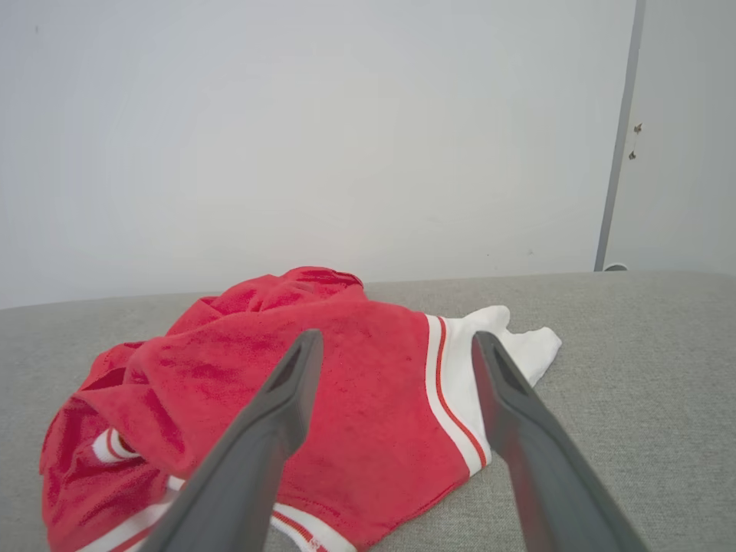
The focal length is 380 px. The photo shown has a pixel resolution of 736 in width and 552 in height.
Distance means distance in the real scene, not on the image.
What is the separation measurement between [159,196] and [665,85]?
2.372ft

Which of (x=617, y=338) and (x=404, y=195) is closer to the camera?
(x=617, y=338)

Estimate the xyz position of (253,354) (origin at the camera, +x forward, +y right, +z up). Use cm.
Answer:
(20.3, -6.0, -4.1)

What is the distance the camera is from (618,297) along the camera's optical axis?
340mm

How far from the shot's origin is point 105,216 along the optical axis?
610 millimetres

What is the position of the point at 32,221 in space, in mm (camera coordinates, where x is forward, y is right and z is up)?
(624, -541, 89)

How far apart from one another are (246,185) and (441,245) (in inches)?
11.93

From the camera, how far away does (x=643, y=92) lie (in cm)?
46.2

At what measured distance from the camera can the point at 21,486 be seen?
0.835ft

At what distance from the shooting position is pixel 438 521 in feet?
0.630

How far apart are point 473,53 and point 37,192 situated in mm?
674

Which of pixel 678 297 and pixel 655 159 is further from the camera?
pixel 655 159

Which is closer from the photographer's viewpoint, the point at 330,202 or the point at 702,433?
the point at 702,433

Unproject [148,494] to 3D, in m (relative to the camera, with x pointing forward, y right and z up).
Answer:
(0.196, -0.112, -0.112)

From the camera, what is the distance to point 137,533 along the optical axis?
190 millimetres

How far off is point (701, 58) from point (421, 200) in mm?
399

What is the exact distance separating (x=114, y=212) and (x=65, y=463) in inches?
20.17

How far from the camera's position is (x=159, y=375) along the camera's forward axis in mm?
188

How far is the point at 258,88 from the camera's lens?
49.8cm

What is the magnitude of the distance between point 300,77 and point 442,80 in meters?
0.181

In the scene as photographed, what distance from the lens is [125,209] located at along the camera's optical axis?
601 millimetres

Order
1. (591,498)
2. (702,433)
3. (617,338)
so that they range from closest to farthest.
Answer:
1. (591,498)
2. (702,433)
3. (617,338)

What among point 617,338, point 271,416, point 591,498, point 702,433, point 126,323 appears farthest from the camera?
point 126,323
